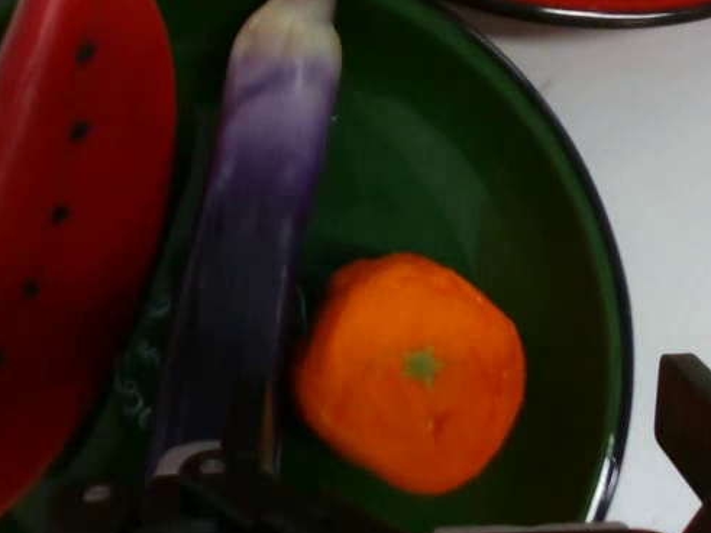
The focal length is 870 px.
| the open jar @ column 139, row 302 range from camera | Not visible. |
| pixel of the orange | column 410, row 371 |
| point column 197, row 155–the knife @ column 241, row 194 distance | No knife in this image. |
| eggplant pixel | column 252, row 216 |
